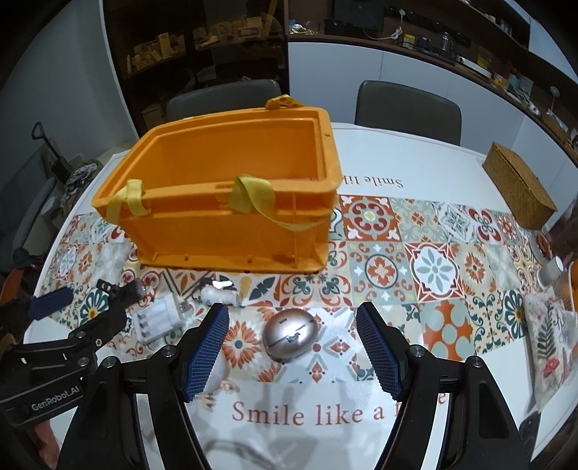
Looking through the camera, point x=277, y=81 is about 83.7cm away.
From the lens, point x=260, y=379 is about 21.9cm away.
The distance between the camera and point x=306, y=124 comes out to 28.5cm.
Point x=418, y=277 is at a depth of 28.2cm.
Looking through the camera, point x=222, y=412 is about 19.4cm away.
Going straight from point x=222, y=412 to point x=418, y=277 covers 31.0cm.
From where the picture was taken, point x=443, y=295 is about 26.2cm away.
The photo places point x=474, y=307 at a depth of 24.7cm.
